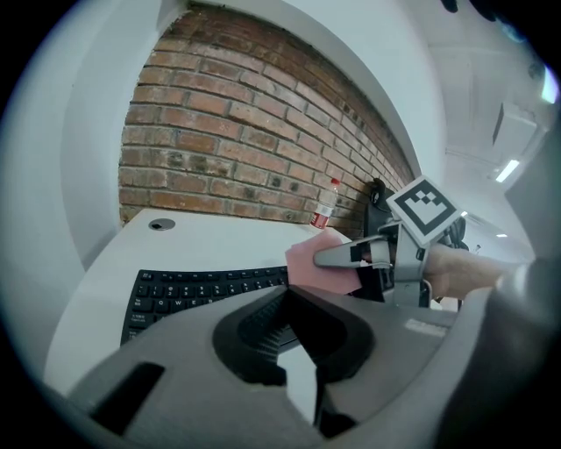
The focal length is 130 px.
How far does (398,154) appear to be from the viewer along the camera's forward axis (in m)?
0.77

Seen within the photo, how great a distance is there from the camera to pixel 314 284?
190 mm

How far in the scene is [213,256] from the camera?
0.791 feet

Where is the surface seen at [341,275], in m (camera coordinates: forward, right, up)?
(0.176, 0.084, -0.076)

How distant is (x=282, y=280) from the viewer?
7.93 inches

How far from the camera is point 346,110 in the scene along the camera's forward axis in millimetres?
446

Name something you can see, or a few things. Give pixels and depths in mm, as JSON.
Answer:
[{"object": "cloth", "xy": [303, 265], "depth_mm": 209}, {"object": "keyboard", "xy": [202, 285], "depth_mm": 145}]

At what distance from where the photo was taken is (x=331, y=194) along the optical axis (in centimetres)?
45.7

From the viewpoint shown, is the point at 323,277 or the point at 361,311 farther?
the point at 323,277

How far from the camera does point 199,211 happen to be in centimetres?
38.2

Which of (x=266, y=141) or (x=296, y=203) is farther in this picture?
(x=296, y=203)

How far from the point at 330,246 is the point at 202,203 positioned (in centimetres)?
38.8

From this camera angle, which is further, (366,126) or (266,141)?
(366,126)

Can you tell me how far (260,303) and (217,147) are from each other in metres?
0.41

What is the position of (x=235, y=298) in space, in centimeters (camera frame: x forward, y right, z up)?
(8.3, -3.4, -5.4)

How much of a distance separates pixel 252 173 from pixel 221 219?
17.9 centimetres

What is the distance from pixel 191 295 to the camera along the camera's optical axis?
0.419 ft

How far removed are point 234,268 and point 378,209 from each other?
29.82 inches
